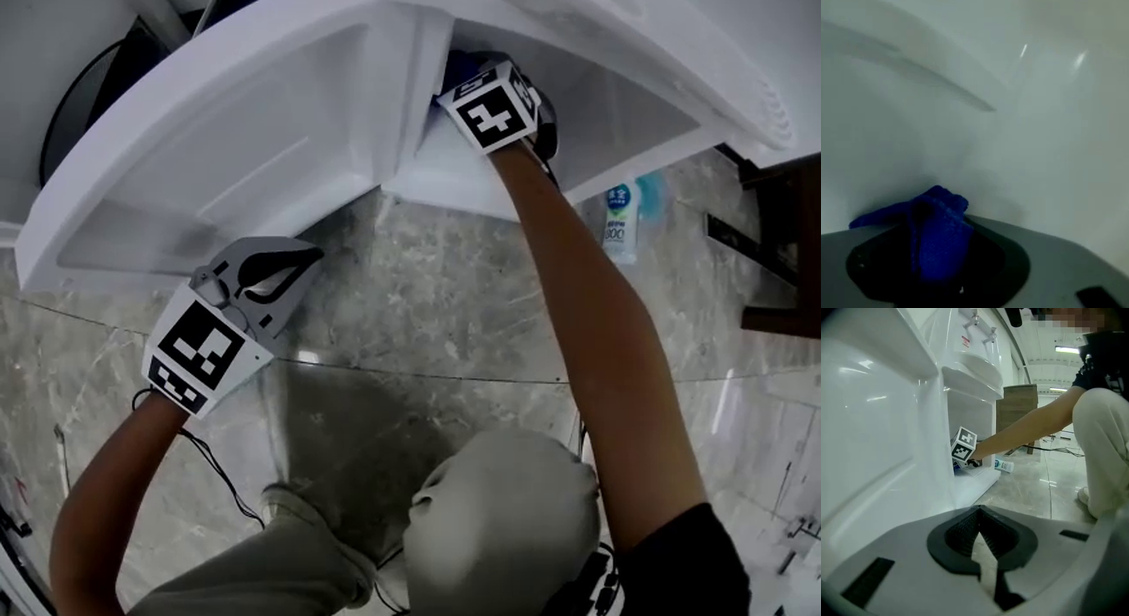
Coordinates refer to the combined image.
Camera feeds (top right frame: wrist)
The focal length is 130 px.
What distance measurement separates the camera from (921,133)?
0.230 feet

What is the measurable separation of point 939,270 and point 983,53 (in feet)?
0.478

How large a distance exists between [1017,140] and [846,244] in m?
0.116

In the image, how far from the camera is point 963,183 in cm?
9.1

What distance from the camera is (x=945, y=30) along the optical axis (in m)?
0.057

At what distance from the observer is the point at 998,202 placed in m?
0.099

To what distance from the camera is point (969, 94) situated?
75 mm

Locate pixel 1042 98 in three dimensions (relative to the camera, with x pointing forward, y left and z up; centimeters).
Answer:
(8.6, -4.7, 3.7)

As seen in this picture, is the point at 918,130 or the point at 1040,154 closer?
the point at 918,130

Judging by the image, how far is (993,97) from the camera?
8.2 centimetres

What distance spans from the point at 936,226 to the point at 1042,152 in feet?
0.291

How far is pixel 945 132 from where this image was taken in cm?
7.6

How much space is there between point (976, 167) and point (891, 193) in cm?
5.9

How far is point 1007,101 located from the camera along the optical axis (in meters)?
0.085

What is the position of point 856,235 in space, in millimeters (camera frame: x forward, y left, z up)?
(45, 60, -46)

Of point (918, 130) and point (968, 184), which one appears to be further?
point (968, 184)
